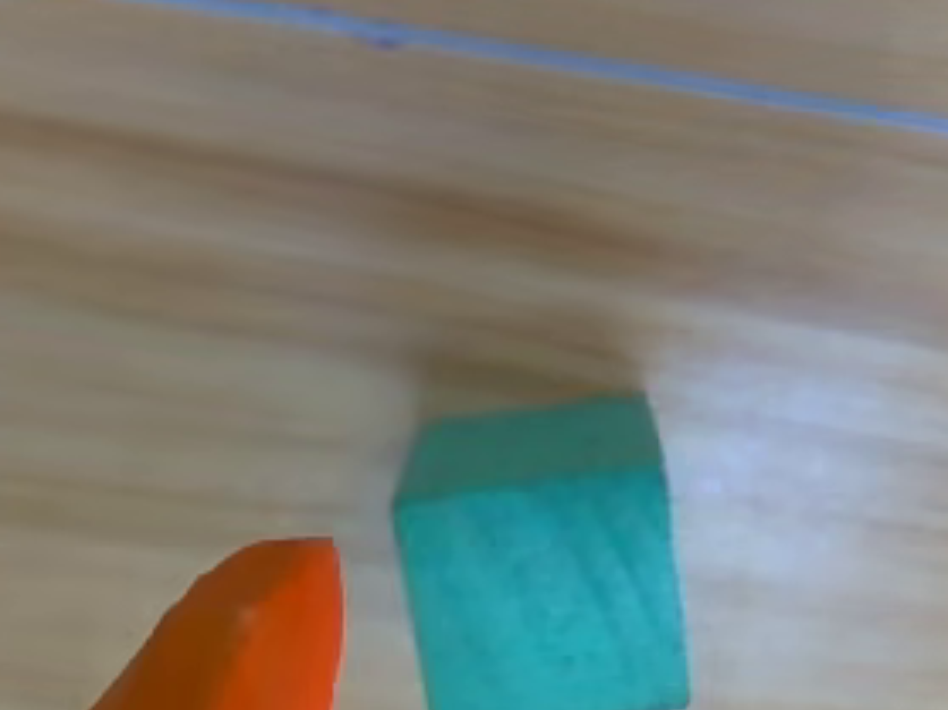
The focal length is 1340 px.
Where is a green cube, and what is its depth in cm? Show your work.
Pixel: (548, 569)
Opposite edges: (406, 583), (673, 550)
Apparent size = sqrt((673 - 406)**2 + (583 - 550)**2) = 269 px
Actual size ~ 3.9 cm
Depth = focal length * actual size / apparent size = 1340 * 3.9 / 269 = 19.4 cm
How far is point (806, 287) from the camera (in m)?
0.227
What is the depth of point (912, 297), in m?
0.229
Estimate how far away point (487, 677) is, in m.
0.202
